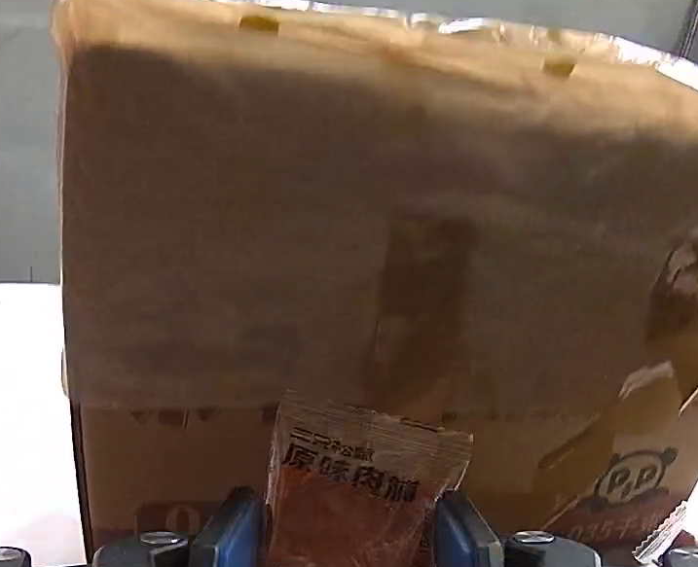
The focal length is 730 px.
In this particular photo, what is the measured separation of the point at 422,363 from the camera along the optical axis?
0.815 ft

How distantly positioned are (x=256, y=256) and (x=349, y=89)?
0.190 ft

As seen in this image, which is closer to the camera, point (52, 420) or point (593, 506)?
point (593, 506)

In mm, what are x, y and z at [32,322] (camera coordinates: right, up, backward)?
(-215, -24, -463)

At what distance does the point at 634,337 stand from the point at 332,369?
119 mm

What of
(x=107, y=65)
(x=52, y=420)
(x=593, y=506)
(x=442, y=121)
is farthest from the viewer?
(x=52, y=420)

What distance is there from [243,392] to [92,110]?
105 millimetres

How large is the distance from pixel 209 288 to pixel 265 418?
54 millimetres

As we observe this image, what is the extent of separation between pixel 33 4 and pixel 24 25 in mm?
46

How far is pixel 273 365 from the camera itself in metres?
0.239

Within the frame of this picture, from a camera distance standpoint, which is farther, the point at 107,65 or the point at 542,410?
the point at 542,410

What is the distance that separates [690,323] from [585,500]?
0.317 feet

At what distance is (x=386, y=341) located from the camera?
0.244m

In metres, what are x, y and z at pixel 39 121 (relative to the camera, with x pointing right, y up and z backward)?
(-0.627, 0.339, -1.369)

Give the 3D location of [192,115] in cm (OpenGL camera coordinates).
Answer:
(-4.3, 4.7, -19.6)

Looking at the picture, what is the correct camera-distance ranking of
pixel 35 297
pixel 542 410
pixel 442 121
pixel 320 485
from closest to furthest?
1. pixel 320 485
2. pixel 442 121
3. pixel 542 410
4. pixel 35 297

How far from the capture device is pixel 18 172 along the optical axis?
1.395 meters

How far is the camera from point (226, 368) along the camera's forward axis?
0.236 m

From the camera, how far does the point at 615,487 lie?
0.315 meters

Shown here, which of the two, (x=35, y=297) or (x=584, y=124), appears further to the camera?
(x=35, y=297)

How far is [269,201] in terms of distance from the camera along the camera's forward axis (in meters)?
0.213

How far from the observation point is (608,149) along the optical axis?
0.227 m

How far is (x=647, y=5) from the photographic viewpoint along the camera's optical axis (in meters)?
1.851
